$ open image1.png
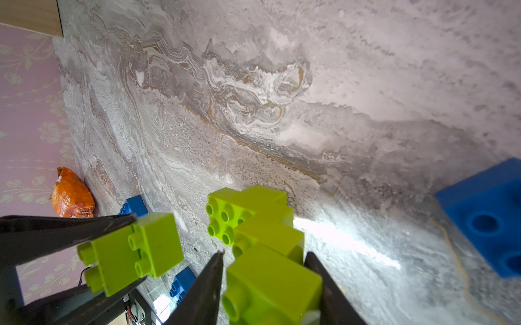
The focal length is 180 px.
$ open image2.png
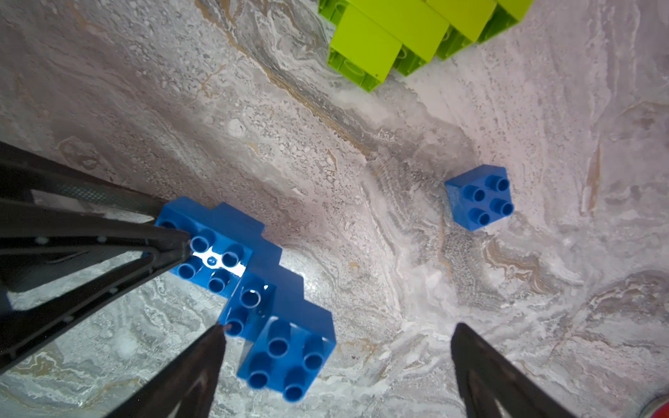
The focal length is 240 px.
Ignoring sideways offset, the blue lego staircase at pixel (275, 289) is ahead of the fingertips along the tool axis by 0.7 inches.
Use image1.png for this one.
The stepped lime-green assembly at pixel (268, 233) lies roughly 0.6 inches from the fingertips.
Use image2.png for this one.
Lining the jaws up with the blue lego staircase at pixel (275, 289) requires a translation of 1.1 inches to the left and 0.3 inches up.
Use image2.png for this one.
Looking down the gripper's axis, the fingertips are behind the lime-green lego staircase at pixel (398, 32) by 2.9 inches.
